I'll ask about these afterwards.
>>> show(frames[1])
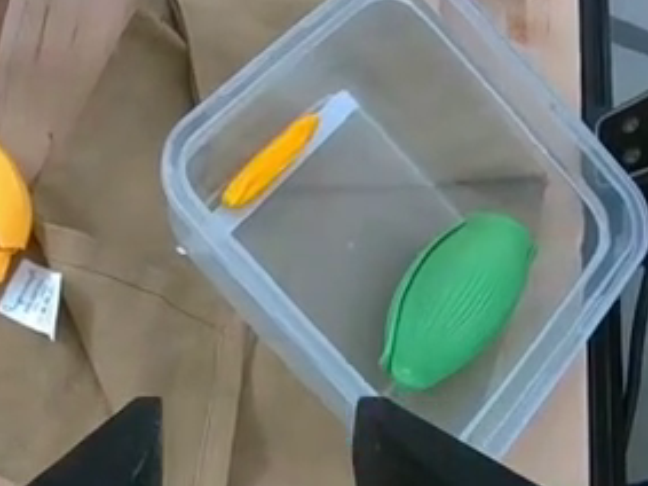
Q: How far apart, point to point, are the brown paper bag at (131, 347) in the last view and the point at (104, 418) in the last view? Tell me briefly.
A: About 1.3 inches, straight-line.
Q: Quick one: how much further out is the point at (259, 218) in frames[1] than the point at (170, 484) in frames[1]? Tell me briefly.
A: 2.4 inches more distance.
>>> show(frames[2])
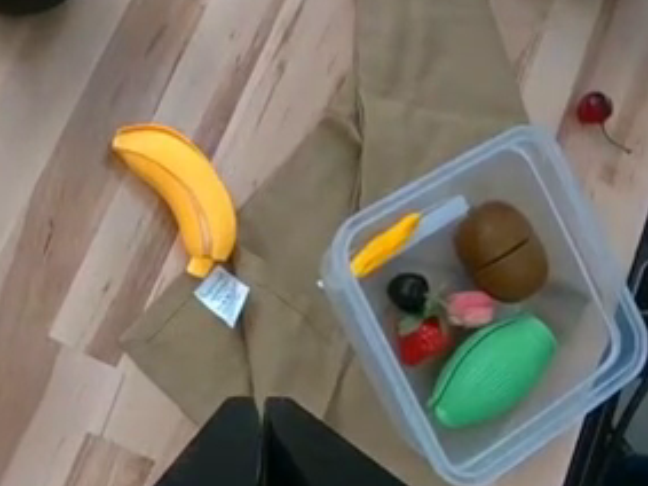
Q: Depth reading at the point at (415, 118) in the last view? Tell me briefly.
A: Approximately 20.8 inches.
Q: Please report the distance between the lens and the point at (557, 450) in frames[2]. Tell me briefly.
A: I'd estimate 21.2 inches.
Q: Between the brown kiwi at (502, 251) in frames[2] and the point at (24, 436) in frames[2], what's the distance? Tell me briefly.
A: approx 12.2 inches
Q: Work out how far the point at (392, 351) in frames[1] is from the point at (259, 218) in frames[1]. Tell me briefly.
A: That's roughly 3.3 inches.
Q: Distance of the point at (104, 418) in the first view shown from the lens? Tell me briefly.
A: 11.2 inches.
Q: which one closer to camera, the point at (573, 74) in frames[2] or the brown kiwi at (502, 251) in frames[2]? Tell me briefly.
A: The brown kiwi at (502, 251) in frames[2] is nearer.
